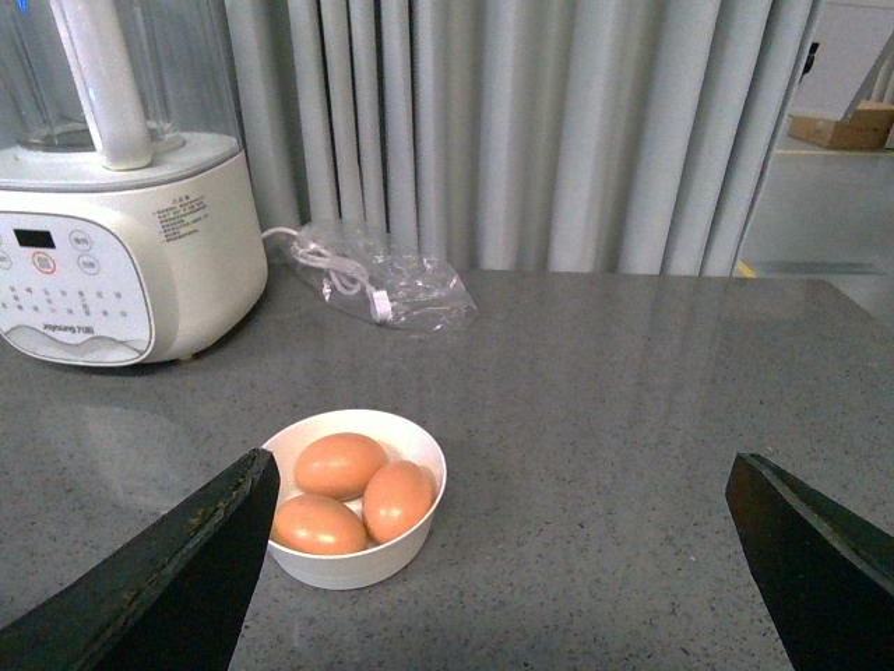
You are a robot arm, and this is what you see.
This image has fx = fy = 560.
According to the wrist camera, the egg near column 337, row 467 sits relative to the claw's center line at 7 in down.
For the fingers to line up with the egg near column 337, row 467, the hand should shift 3 in left.
The gripper's remaining advance to be level with the bowl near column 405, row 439 is 8 in.
In the pointing direction, the distance still to close between the jaws and the egg near column 337, row 467 is 7 in.
